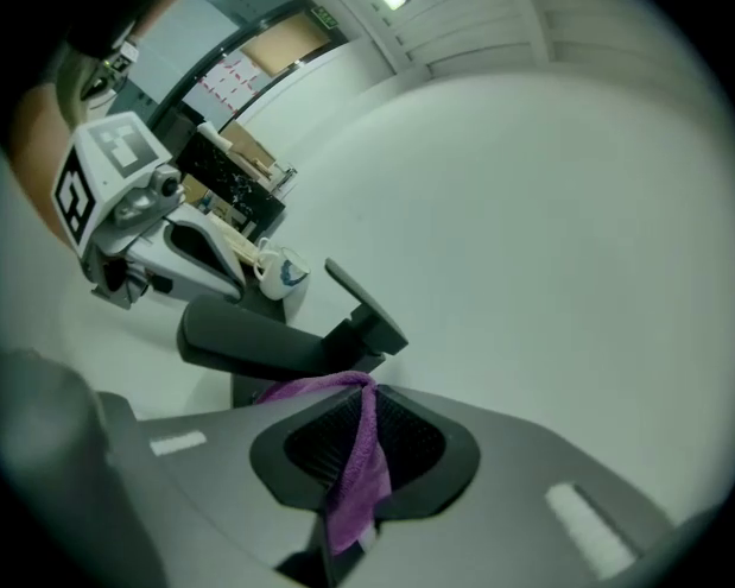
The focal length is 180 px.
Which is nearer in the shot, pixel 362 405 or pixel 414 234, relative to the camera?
pixel 362 405

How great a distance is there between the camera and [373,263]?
0.281 metres

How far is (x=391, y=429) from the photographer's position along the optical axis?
8.6cm

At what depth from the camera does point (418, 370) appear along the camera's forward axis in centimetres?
17.2

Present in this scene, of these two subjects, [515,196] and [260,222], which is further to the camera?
[260,222]

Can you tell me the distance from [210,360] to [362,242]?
28.9 cm

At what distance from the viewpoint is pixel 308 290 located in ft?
1.149

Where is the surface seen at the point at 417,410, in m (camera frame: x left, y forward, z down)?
(-0.023, 0.072, 0.053)

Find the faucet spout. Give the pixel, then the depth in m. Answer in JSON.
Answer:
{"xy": [266, 342], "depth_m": 0.106}

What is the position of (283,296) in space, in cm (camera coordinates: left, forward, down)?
(17.8, 35.9, 0.5)

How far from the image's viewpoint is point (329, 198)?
1.734ft

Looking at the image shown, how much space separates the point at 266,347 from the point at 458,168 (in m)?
0.395

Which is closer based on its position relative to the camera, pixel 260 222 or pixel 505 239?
pixel 505 239

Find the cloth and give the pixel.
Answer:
(353,466)

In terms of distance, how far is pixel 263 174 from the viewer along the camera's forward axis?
1101mm

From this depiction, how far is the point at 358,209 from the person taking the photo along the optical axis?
39.1 centimetres

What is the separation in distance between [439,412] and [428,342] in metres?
0.118

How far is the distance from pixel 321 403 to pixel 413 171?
436mm

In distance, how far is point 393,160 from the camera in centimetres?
42.3
